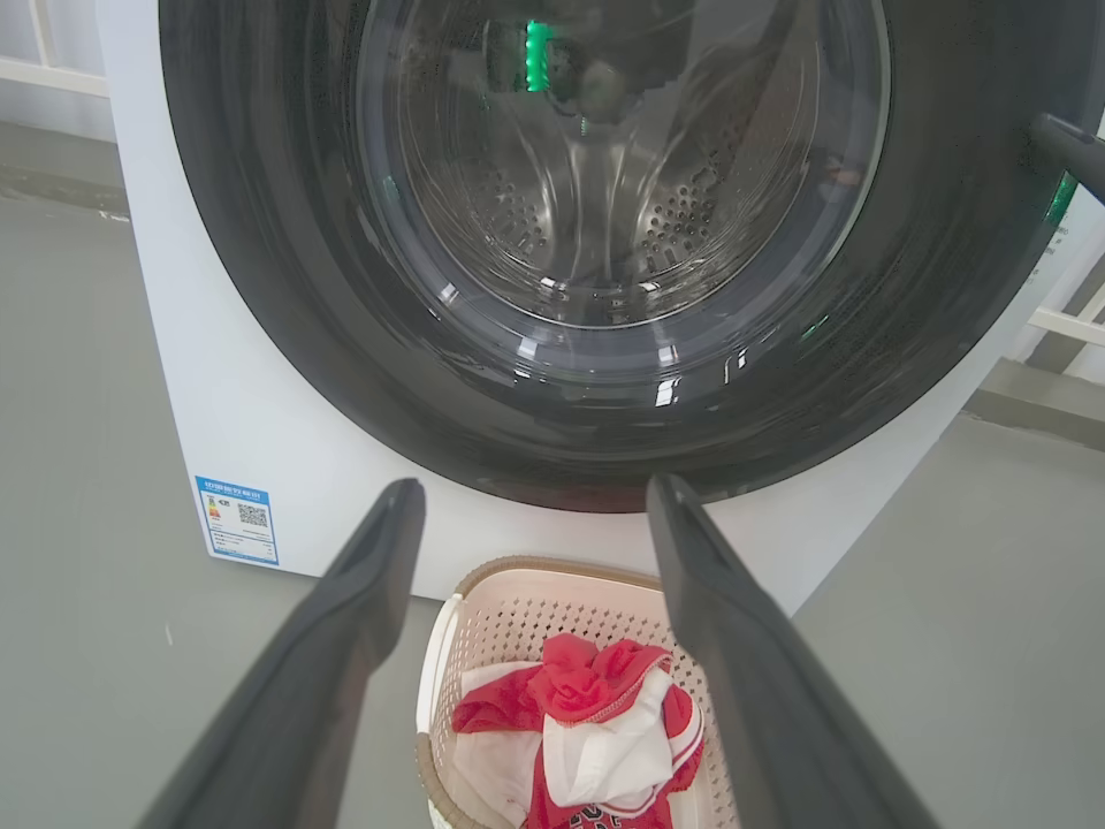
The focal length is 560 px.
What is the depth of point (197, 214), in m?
0.357
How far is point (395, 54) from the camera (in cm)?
31.3
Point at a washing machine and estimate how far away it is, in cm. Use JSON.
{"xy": [257, 402], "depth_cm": 44.5}
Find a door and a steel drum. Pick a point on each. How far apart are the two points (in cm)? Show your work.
Door: pixel (950, 287), depth ≈ 31.5 cm
Steel drum: pixel (602, 197), depth ≈ 36.9 cm
Difference across the image ≈ 20.4 cm
Depth difference = 36.9 − 31.5 = 5.4 cm
Distance = √(difference across the image² + depth difference²) = √(20.4² + 5.4²) = 21.1 cm
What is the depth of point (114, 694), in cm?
47.0
